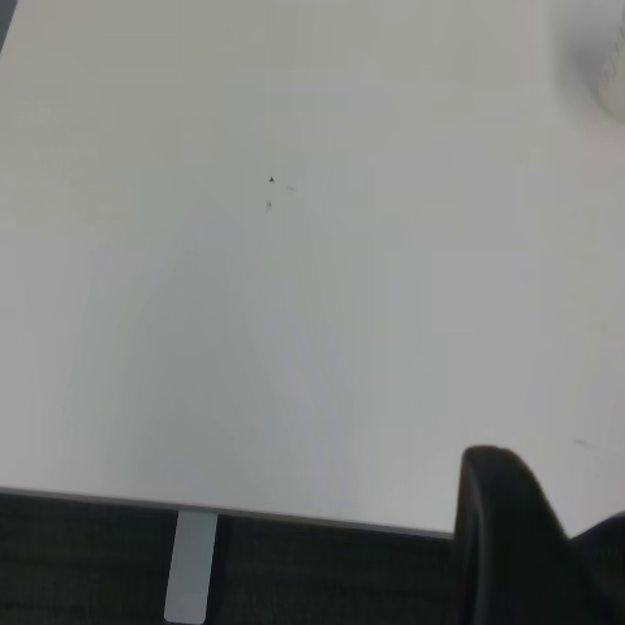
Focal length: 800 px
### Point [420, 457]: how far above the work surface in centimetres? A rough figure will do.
Its height is 0 cm.

